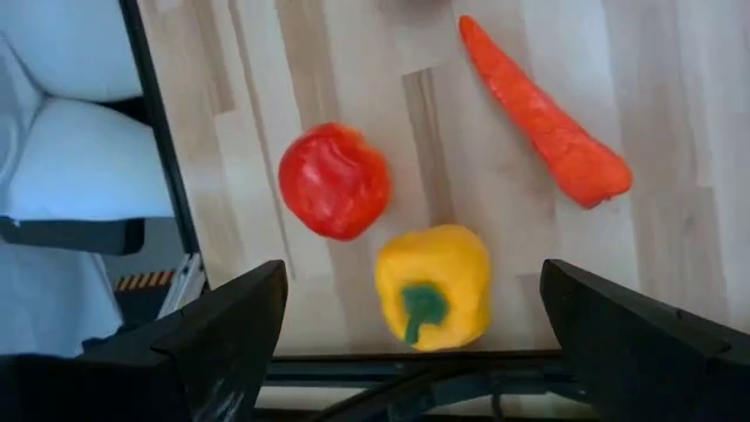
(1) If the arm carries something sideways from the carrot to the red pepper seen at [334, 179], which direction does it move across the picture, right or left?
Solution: left
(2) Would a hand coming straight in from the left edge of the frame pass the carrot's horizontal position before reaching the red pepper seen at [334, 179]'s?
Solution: no
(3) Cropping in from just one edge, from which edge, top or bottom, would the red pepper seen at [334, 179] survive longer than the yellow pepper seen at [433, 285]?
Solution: bottom
